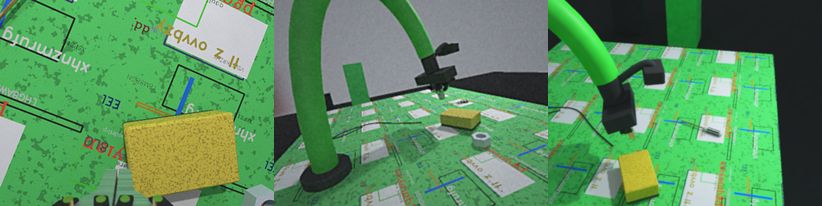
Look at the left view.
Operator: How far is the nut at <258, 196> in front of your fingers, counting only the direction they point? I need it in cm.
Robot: 5.4 cm.
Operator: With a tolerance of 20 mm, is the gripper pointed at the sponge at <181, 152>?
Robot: No.
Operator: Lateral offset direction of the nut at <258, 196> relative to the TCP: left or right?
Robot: I'm going with right.
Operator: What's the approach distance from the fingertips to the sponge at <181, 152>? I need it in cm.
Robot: Roughly 3.9 cm.
